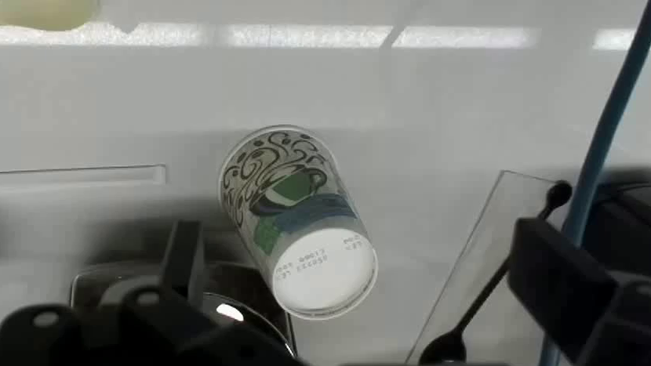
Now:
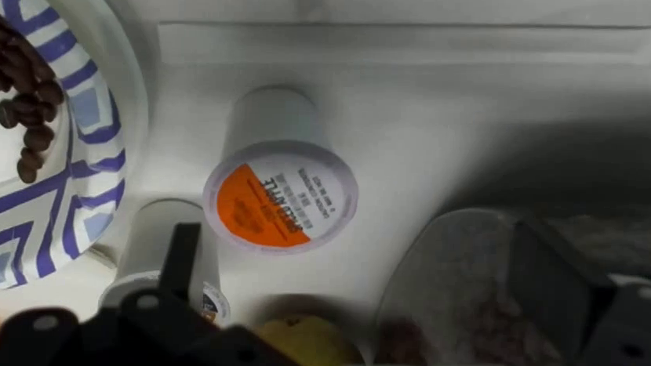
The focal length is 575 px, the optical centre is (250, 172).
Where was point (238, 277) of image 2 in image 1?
out of view
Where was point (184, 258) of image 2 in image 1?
on the gripper
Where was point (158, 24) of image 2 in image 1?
out of view
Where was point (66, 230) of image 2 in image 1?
out of view
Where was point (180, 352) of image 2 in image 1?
on the gripper
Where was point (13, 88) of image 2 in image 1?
out of view
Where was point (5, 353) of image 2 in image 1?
on the gripper
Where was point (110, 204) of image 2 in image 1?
out of view
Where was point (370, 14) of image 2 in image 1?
out of view
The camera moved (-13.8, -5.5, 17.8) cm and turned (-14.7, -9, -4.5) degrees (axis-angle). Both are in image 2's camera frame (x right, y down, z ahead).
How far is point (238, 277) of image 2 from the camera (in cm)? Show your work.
Same point in image 1: out of view, so can't triangulate
Estimated depth ≈ 27.4 cm
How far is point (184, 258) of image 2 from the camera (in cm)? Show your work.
Same point in image 1: it moves with the camera, so can't triangulate
Estimated depth ≈ 13.4 cm
